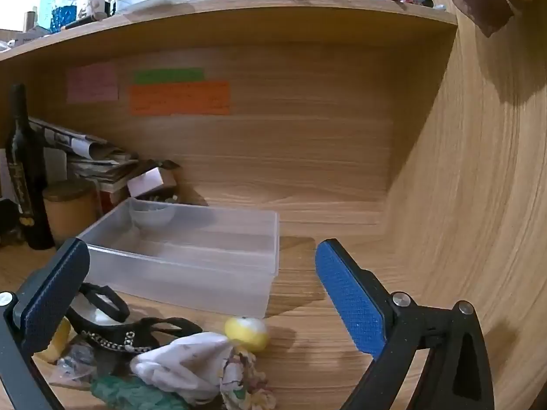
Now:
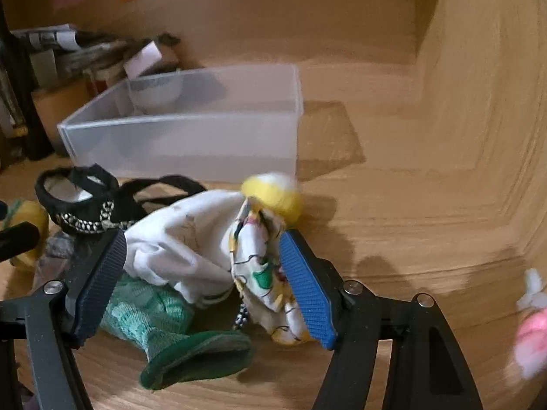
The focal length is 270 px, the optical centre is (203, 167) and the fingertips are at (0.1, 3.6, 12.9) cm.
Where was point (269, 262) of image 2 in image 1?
[243, 385]
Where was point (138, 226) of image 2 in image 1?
[154, 353]
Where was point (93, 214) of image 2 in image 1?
[118, 338]
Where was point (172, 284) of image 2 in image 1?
[177, 392]
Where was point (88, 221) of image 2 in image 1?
[113, 342]
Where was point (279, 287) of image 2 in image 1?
[249, 398]
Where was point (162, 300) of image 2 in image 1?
[169, 401]
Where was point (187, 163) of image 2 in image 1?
[177, 288]
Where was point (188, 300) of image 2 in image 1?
[187, 402]
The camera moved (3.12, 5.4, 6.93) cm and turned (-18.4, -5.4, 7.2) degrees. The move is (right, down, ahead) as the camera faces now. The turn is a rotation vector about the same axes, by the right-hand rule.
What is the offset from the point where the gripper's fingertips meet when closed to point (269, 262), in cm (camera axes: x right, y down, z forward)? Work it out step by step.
In image 1: (243, 385)
Lens distortion: too large to triangulate
Depth by eye ≈ 11.4 cm
Right of the camera ≈ 3.0 cm
Down from the camera ≈ 4.3 cm
From the fingertips = (right, down, depth) - fingertips = (3.0, 4.3, 11.4) - (0.1, 3.6, 12.9) = (2.9, 0.7, -1.5) cm
Between the fingers? maybe
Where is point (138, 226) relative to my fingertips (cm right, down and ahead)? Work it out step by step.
In image 1: (154, 353)
Lens distortion: large, but it has little effect on this depth
With the camera's turn undone = (154, 353) rotated by (18.4, 5.4, -7.2) degrees = (200, 247)
Shift in x = 200 - 138 = 62 px
Pixels from centre = 200 - 203 = -3 px
Depth = (focal length * move right - pixels from centre * move ahead) / shift = (270 * 3.12 - (-3) * 6.93) / 62 = (842.4 - (-20.79)) / 62 = 863.19 / 62 = 13.9 cm
Right of the camera ≈ -3.5 cm
Down from the camera ≈ 3.1 cm
From the fingertips = (right, down, depth) - fingertips = (-3.5, 3.1, 13.9) - (0.1, 3.6, 12.9) = (-3.6, -0.5, 1.0) cm
Between the fingers? maybe
